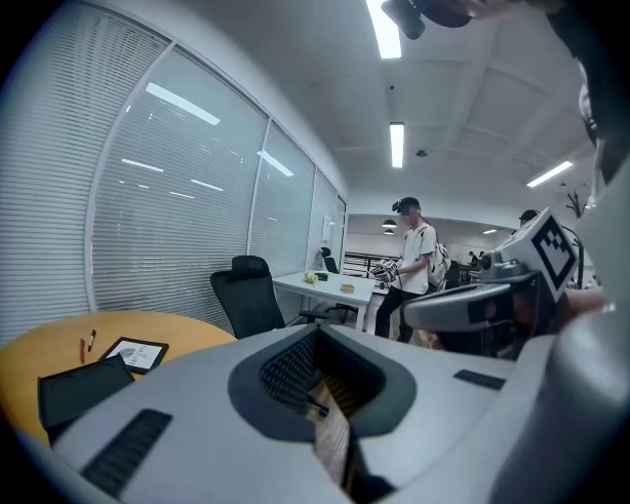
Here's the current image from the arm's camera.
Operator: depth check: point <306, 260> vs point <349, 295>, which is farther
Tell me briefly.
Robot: Point <306, 260>, I'd say.
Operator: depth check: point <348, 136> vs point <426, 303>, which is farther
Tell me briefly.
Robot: Point <348, 136>, I'd say.
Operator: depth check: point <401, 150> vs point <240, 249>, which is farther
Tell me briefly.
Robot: Point <401, 150>, I'd say.
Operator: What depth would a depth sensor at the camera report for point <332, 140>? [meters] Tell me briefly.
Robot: I'd estimate 2.76 m.
